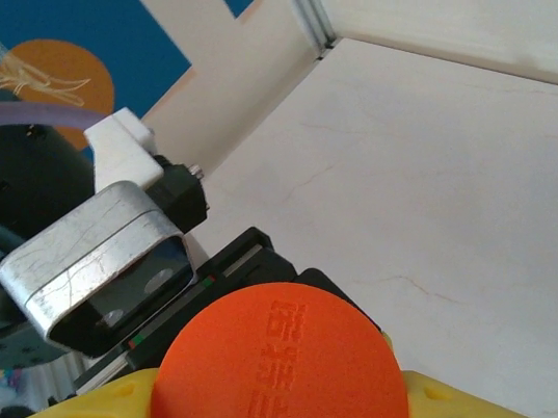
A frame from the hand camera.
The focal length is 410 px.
How far from the tips of my gripper is the round orange cap seen at (279,400)? Reply in plain English.

The gap from the gripper tips to the round orange cap seen at (279,400) is around 2.2 cm.

